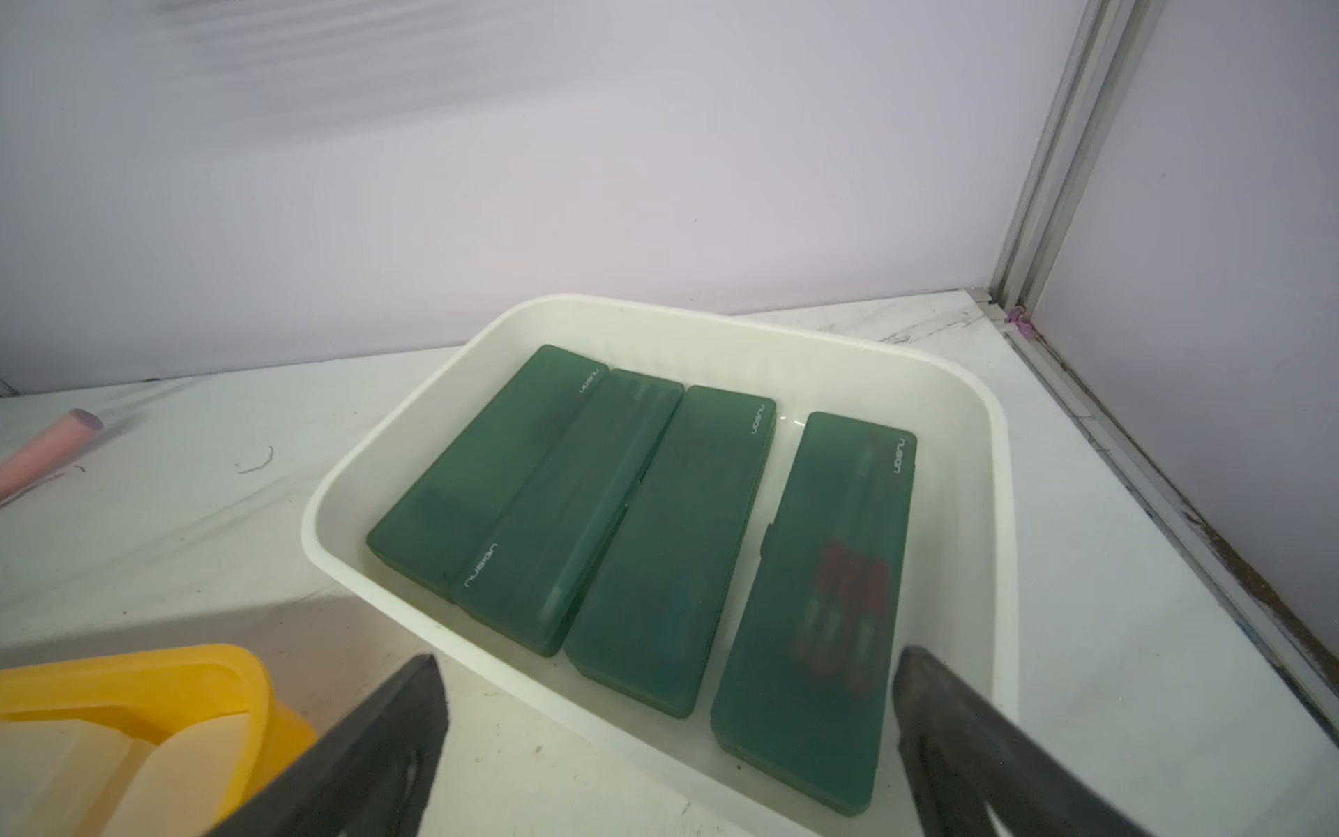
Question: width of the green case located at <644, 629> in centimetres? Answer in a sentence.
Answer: The real-world width of the green case located at <644, 629> is close to 7.0 centimeters.

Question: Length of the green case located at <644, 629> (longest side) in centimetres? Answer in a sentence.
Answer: The length of the green case located at <644, 629> is about 19.6 centimeters.

